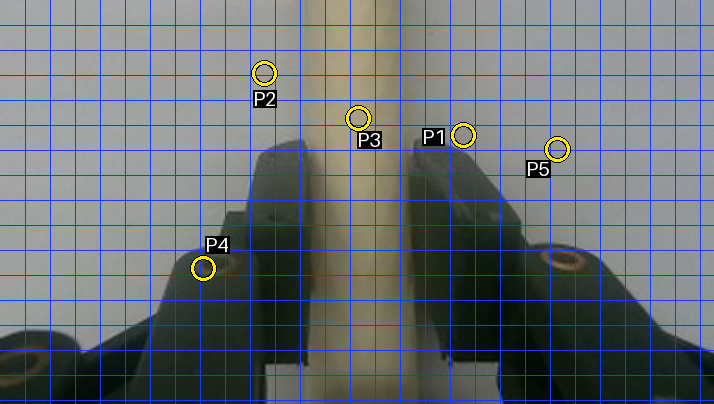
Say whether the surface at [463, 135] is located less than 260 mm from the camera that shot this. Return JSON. {"result": true}
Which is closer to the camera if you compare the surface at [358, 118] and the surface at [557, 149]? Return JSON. {"result": "surface at [358, 118]"}
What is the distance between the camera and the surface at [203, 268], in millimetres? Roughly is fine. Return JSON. {"result_mm": 71}
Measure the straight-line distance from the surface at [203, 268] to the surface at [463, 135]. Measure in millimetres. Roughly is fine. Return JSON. {"result_mm": 74}
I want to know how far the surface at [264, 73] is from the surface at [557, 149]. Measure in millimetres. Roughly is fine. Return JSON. {"result_mm": 73}
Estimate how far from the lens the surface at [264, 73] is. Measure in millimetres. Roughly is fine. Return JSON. {"result_mm": 129}
